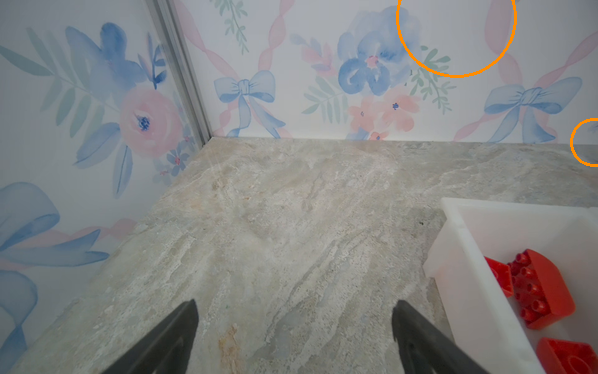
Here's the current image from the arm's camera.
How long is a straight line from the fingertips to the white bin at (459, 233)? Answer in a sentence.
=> Distance is 16.5 cm.
